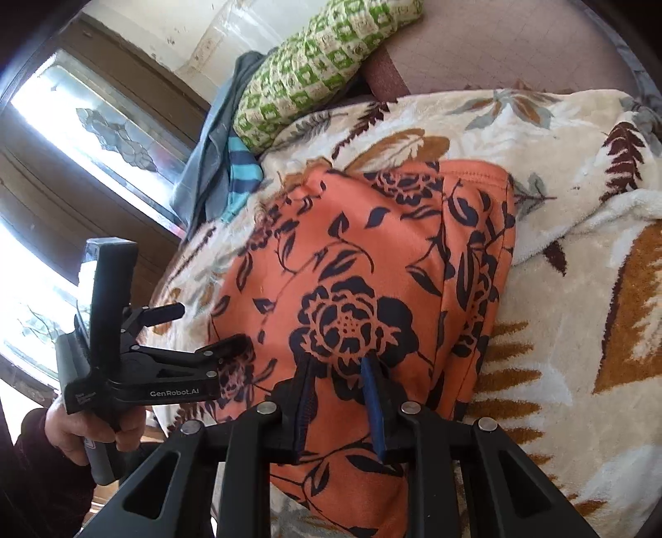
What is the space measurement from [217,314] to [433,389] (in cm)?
19.4

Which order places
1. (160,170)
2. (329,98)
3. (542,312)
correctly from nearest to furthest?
1. (542,312)
2. (329,98)
3. (160,170)

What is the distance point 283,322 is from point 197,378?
2.82 inches

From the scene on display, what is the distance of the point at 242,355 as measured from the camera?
192 mm

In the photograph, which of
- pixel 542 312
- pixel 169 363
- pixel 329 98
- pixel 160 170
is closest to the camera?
pixel 542 312

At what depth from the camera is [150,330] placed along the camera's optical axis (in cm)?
50.7

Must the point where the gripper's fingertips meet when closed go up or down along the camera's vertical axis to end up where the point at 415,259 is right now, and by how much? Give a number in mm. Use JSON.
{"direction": "up", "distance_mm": 54}

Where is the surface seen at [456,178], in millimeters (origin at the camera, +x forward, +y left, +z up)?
(140, -79, 74)

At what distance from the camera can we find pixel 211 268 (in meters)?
0.41

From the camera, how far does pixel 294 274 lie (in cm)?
19.0

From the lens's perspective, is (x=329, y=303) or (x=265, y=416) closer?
(x=265, y=416)

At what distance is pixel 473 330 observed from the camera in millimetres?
126

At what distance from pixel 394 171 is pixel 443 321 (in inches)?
4.94

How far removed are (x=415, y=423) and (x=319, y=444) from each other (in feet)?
0.24

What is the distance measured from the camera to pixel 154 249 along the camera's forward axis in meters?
0.87

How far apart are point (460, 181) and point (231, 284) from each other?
213 mm

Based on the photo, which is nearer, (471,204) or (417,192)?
(471,204)

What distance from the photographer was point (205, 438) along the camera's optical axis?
0.06 m

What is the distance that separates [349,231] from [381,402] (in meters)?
0.13

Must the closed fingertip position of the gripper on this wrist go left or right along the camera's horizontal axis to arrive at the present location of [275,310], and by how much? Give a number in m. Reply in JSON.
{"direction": "left", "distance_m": 0.046}

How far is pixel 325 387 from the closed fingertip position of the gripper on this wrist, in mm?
19

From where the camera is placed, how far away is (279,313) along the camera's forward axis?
0.593 feet

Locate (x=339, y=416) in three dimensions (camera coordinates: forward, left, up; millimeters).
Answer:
(122, -2, -66)

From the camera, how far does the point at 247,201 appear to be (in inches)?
17.51

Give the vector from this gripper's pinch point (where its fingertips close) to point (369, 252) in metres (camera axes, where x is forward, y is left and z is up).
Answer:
(0.025, -0.019, 0.061)

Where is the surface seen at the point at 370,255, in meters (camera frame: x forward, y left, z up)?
(0.152, -0.021, 0.022)

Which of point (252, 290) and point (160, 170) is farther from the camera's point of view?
point (160, 170)
